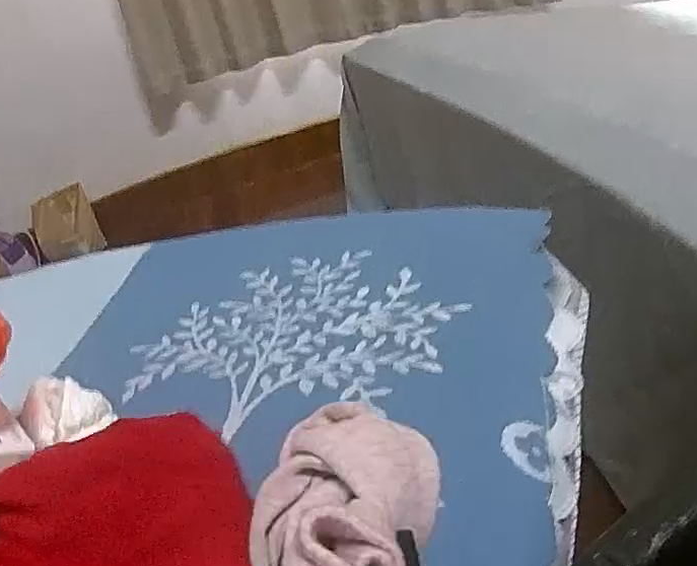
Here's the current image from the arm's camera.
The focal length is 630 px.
Is the crumpled pink cloth at (346, 518) nearer the camera than the spot at pixel (428, 61) is? -> Yes.
Is the spot at pixel (621, 395) nearer the camera than the spot at pixel (335, 453) is? -> No.
Is the spot at pixel (285, 96) nearer the camera than the spot at pixel (603, 38) is? -> No.
Is the spot at pixel (352, 10) nearer the camera than the spot at pixel (372, 206) is? -> No.
